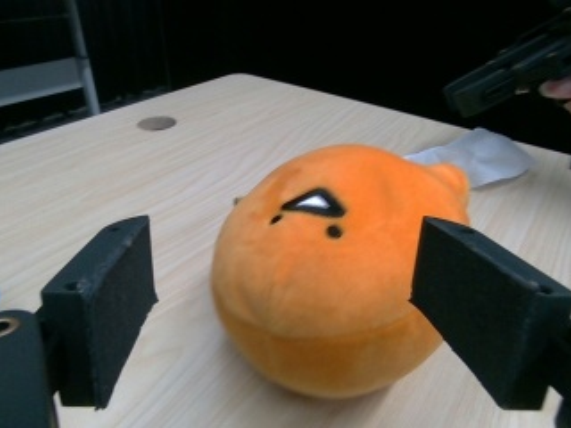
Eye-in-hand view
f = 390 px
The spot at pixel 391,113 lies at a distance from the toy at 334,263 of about 44.4cm.
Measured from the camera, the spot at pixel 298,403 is 19.7cm away.
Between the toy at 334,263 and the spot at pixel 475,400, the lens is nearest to the toy at 334,263.
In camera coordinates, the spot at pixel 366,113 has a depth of 54.0cm.
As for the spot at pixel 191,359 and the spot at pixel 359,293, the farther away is the spot at pixel 191,359.
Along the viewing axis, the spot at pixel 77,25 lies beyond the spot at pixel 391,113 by 116.5cm.
